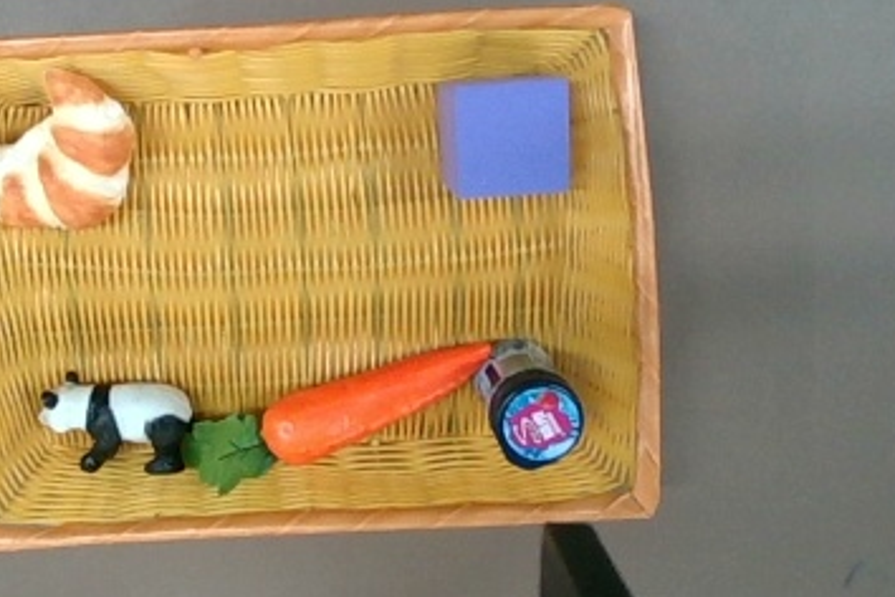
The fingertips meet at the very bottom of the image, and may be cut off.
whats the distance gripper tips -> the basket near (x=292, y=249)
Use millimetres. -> 431mm
